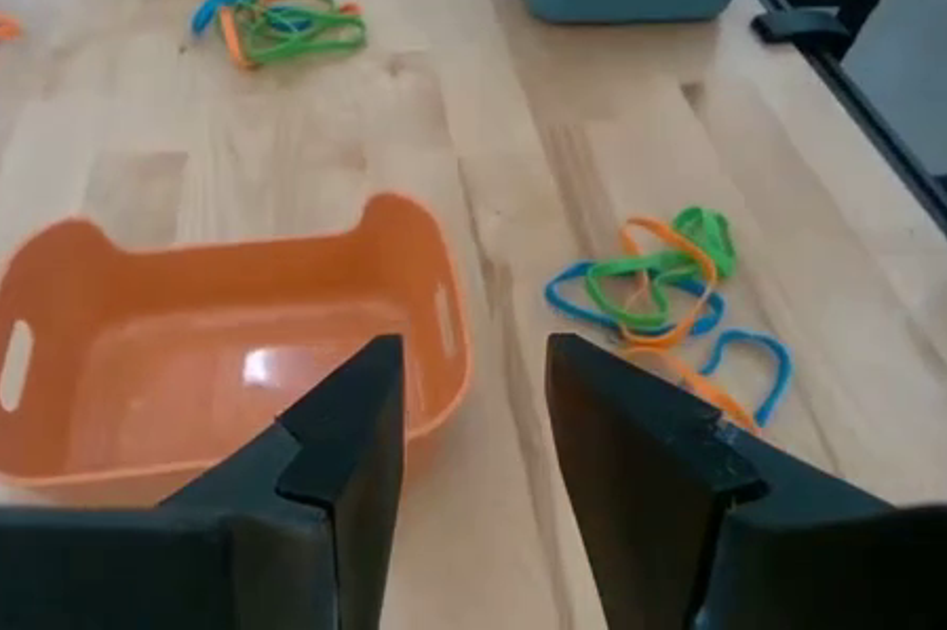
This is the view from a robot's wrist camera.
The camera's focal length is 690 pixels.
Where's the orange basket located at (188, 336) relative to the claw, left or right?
left
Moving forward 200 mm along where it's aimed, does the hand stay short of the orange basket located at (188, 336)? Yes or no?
No
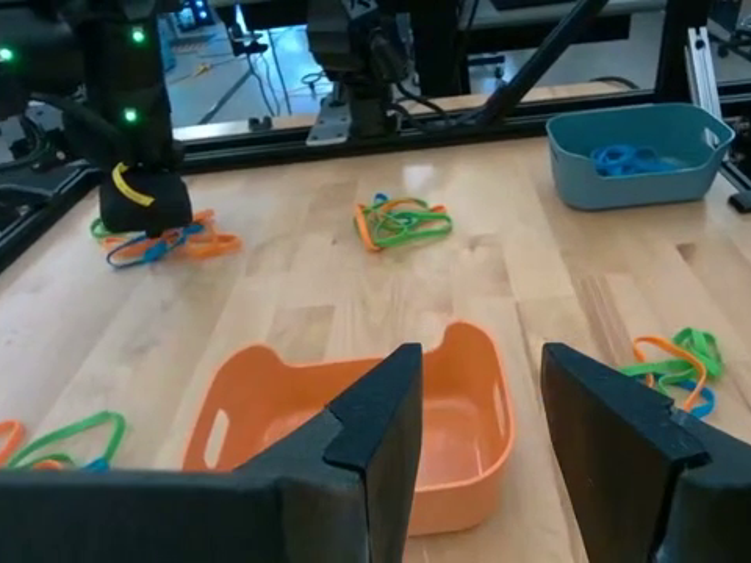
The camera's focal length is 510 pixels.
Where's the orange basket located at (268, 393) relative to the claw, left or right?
left
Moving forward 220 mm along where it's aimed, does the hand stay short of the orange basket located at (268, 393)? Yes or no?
No
